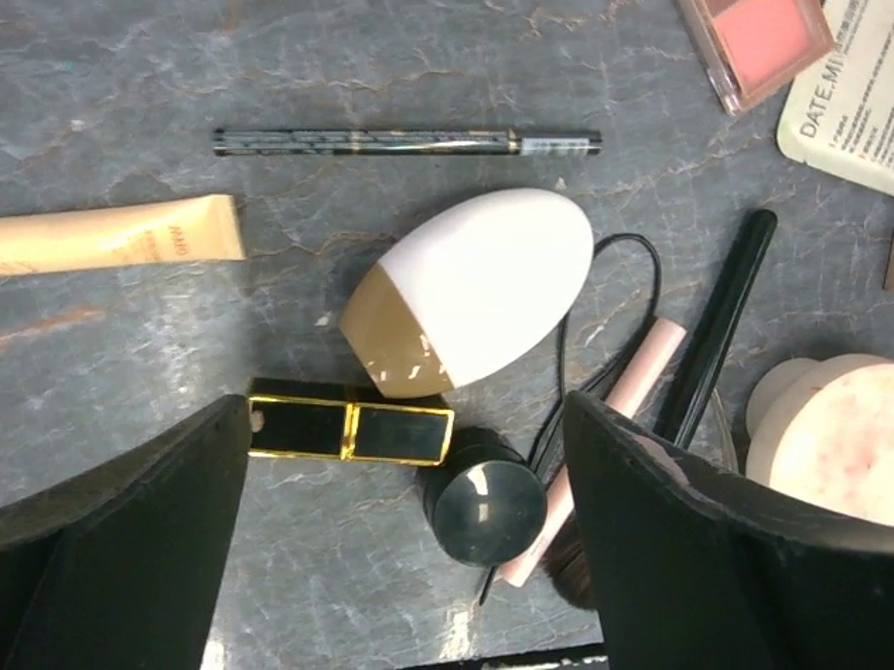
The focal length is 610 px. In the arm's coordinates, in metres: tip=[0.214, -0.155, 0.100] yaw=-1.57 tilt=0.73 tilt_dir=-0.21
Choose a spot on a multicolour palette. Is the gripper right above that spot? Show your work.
Multicolour palette: pixel (761, 33)
Where the gripper would land: (370, 353)
Error right in the image ~ 0.155 m
Error up in the image ~ 0.116 m
Image right, in the arm's axes = (cos(yaw), sin(yaw)) = (cos(-1.57), sin(-1.57)) = (0.001, -1.000)
Image up, in the arm's axes = (-sin(yaw), cos(yaw)) = (1.000, 0.001)
Move = error right * image right + error up * image up = 0.155 * (0.001, -1.000) + 0.116 * (1.000, 0.001) = (0.116, -0.155) m
Target = tip + move = (0.214, -0.155) + (0.116, -0.155) = (0.330, -0.310) m
Length of the move = sqrt(0.116**2 + (-0.155)**2) = 0.194 m
Lined up (within 0.02 m)? 0.194 >= 0.02, so no
